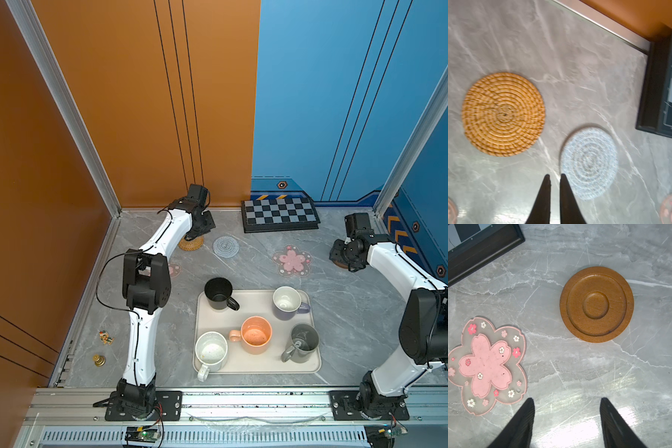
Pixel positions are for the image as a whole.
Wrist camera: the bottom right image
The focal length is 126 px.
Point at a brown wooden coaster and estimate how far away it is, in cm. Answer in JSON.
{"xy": [596, 304], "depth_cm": 19.6}
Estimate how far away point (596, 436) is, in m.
0.191
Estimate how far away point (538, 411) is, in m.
0.203
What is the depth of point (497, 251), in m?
0.218
